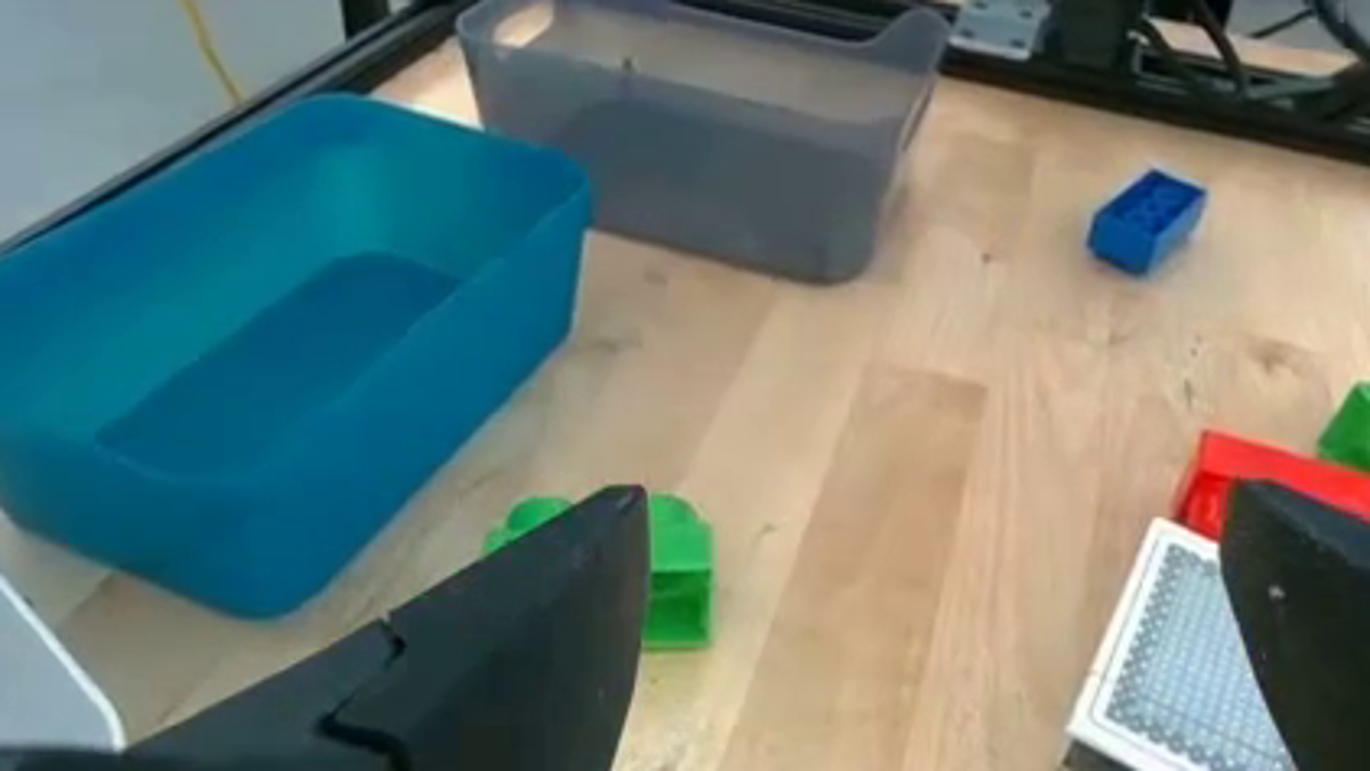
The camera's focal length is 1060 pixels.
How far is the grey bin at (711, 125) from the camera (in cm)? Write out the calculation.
Real size ≈ 18.0 cm
Edge pixels: (477, 95), (907, 149)
Size in the image = √((907 - 477)² + (149 - 95)²) = 433 px
Distance = focal length · real size / size in the image = 1060 · 18.0 / 433 = 44.1 cm
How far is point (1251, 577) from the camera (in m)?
0.100
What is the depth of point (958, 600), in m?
0.329
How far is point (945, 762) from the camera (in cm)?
28.5
